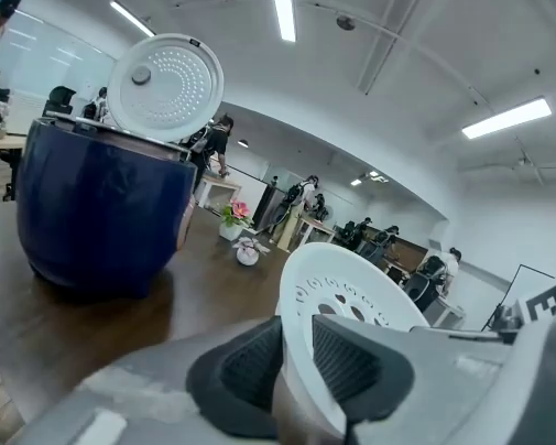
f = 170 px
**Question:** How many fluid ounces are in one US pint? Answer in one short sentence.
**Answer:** One US pint is 16 US fluid ounces.

**Question:** What's the camera depth reading for the spot at pixel (352, 281)?
**Answer:** 17 cm

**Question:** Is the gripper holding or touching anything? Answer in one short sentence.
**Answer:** Yes, it is gripping a white round piece with holes in it.

**Question:** Is point (286, 118) at less than 100 cm from the camera?
**Answer:** Nope

**Question:** Point (400, 306) or point (311, 185), farther from camera?
**Answer:** Point (311, 185)

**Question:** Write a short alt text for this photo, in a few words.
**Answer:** Gripper near an open blue cooker in a busy workspace

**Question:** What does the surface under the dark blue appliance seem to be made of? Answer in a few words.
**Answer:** Wood or wood-look material

**Question:** Is point (351, 207) nearer the camera than point (413, 184), or is it the reverse?
**Answer:** Point (413, 184)

